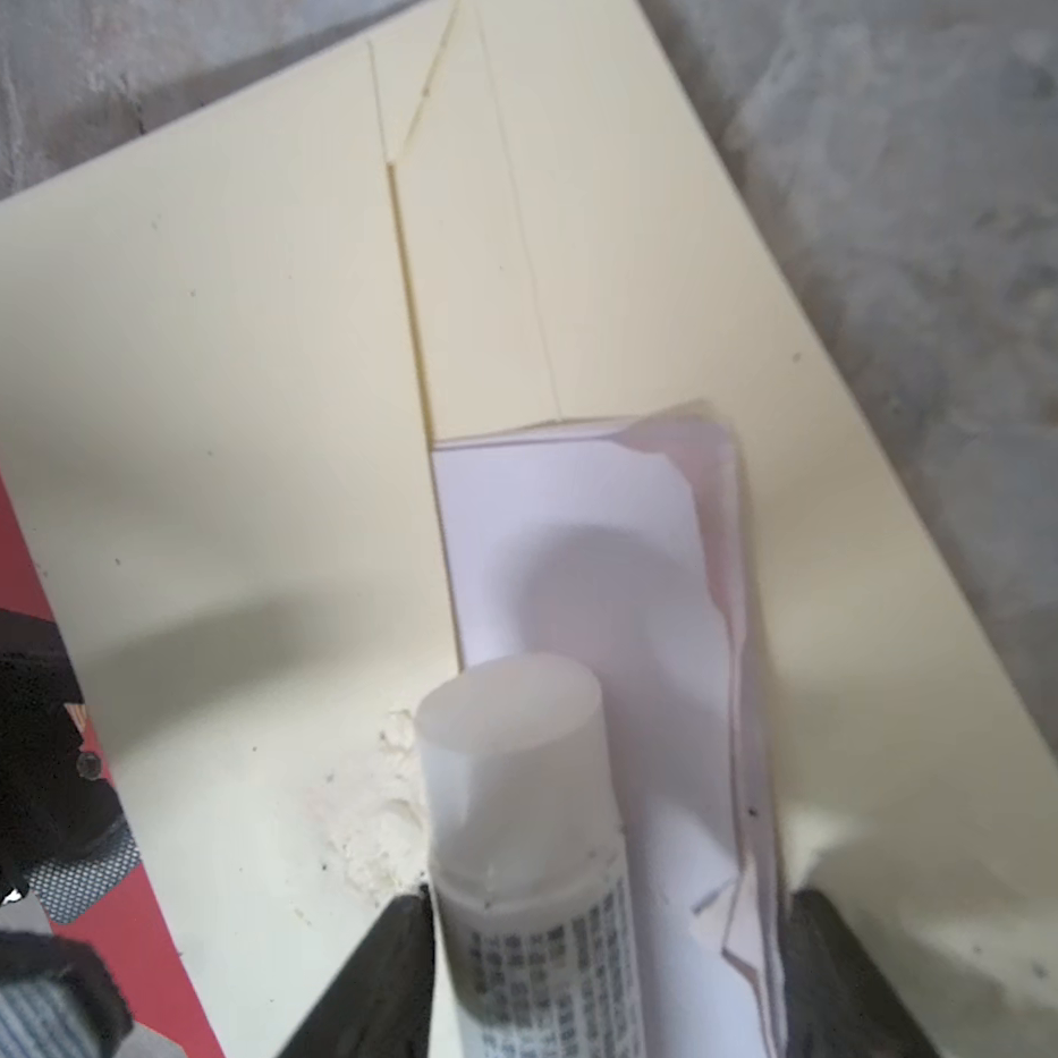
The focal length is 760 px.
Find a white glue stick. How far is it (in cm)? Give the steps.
Location: (511, 727)
Endpoints: (437, 908), (627, 888)
Size in pixels = √((627 - 437)² + (908 - 888)²) = 191 px
Physical size ≈ 2.2 cm
Depth = focal length · physical size / size in pixels = 760 · 2.2 / 191 = 8.8 cm
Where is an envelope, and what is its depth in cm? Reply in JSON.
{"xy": [429, 245], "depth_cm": 10.1}
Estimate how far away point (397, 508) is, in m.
0.112
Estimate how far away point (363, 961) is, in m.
0.078
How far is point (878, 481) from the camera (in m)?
0.078
